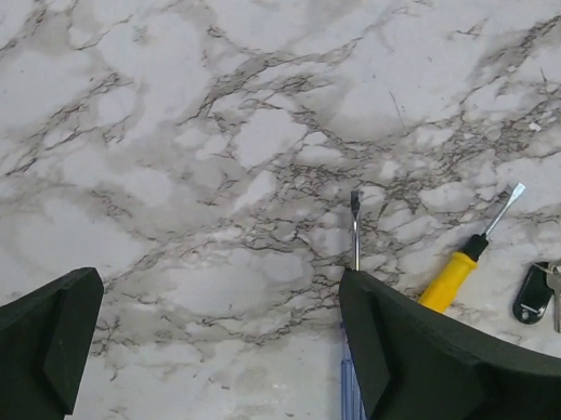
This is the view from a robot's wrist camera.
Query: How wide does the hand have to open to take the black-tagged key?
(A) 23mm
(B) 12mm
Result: A
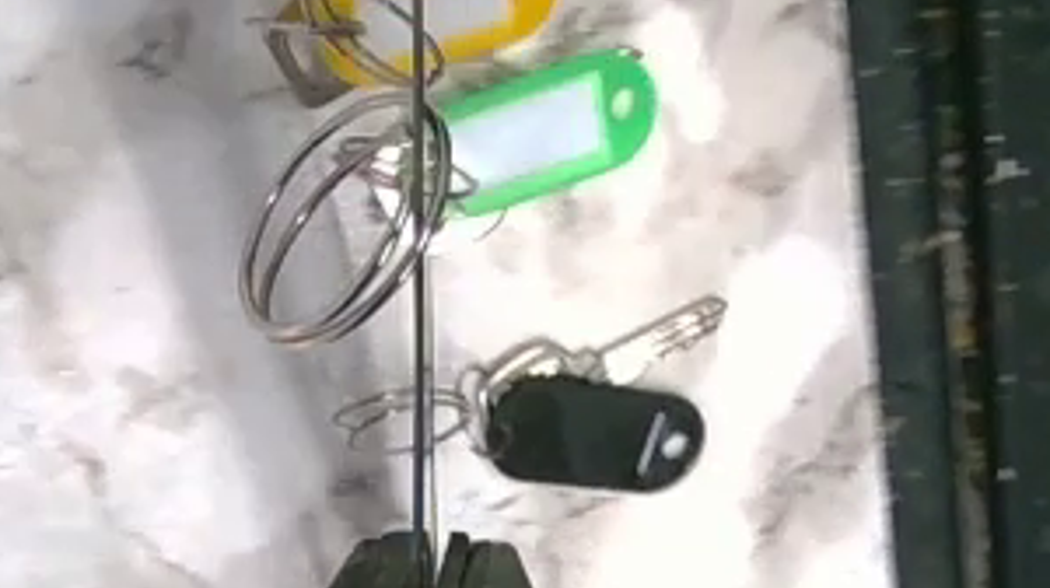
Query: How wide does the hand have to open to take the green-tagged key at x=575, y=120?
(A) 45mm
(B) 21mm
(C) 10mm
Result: B
